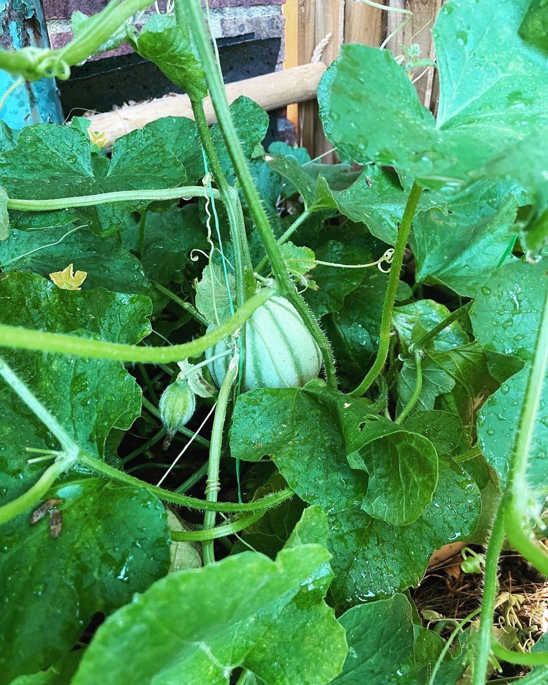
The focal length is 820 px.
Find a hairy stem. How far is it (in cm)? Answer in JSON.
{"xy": [391, 291], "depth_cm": 64.7}
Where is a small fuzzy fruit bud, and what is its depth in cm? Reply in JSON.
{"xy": [176, 407], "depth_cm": 67.1}
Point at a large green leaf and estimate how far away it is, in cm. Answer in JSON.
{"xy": [347, 487], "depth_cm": 63.0}
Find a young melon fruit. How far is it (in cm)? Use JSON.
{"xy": [271, 350], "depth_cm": 71.2}
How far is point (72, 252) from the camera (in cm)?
78.9
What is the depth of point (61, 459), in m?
0.553
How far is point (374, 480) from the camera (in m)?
0.626
